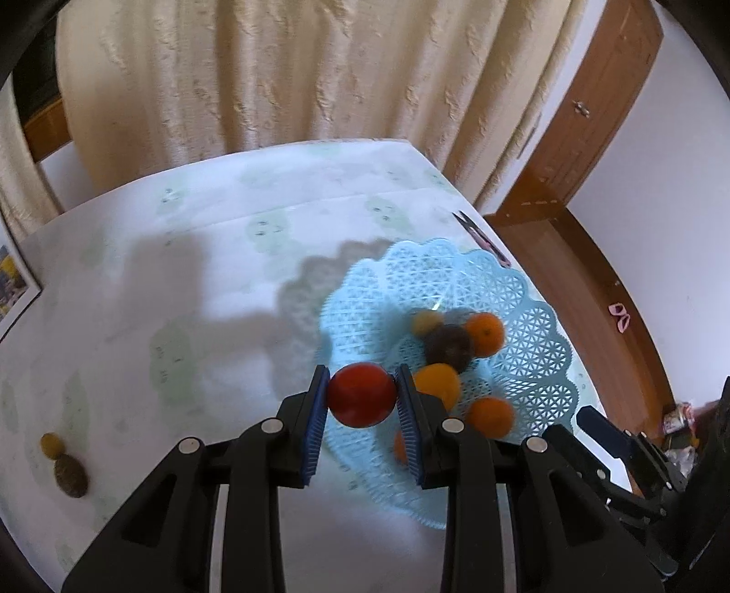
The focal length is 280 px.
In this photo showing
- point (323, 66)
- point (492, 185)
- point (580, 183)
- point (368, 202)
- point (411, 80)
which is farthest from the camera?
point (580, 183)

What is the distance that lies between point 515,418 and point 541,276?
1.623 metres

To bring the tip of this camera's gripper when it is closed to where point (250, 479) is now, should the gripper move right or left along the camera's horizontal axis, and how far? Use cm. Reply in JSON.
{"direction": "left", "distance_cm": 2.8}

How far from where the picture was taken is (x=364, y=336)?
21.0 centimetres

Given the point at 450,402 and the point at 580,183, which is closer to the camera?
the point at 450,402

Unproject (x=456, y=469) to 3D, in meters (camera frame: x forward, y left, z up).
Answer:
(0.061, -0.025, -0.044)

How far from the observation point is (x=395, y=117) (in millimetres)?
589

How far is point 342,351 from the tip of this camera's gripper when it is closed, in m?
0.056

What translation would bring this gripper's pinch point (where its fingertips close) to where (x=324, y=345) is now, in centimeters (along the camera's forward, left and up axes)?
(3.4, 2.2, 0.9)

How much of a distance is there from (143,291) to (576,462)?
356mm

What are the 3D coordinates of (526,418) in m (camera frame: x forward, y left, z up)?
(0.193, -0.139, -0.100)

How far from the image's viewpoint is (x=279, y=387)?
0.196 metres

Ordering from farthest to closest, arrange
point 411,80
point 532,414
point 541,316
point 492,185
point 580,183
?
point 580,183 → point 492,185 → point 411,80 → point 541,316 → point 532,414

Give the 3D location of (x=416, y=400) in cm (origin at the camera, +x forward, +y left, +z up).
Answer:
(9.3, -1.9, -3.5)

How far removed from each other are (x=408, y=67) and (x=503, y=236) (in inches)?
52.89

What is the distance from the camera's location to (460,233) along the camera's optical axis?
1.071 ft

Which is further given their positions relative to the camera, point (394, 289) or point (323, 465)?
point (394, 289)

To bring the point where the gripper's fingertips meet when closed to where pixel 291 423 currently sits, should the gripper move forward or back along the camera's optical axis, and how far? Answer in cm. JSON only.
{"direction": "back", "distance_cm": 4.8}

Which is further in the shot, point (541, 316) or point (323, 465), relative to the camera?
point (541, 316)

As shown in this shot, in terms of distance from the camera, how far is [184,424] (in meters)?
0.164

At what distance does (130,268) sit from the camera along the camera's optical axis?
216 millimetres

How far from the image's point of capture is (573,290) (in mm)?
1492

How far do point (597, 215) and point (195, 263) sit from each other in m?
2.471

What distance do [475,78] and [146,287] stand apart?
77.6 centimetres

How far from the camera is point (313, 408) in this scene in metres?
0.091

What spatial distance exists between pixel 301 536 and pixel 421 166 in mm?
469

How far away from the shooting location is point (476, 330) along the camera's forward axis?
21.6cm
